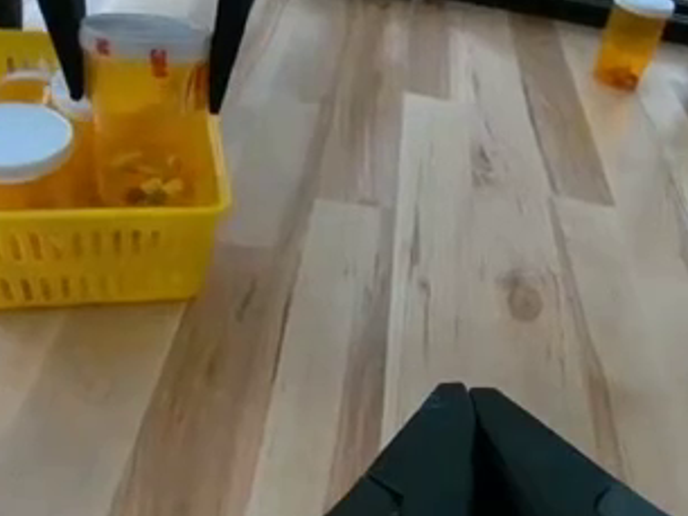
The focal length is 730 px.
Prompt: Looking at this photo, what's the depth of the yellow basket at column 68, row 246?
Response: I'd estimate 0.282 meters.

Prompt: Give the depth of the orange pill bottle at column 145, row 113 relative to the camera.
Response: Maybe 0.273 meters.

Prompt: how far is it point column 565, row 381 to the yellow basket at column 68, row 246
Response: Best guess: 0.209 meters.

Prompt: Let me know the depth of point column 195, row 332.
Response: Close to 0.309 meters.

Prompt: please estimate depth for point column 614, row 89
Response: Roughly 0.563 meters from the viewpoint.

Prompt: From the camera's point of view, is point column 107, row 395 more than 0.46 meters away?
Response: No.

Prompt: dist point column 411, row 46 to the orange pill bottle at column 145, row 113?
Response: It comes to 0.341 meters.

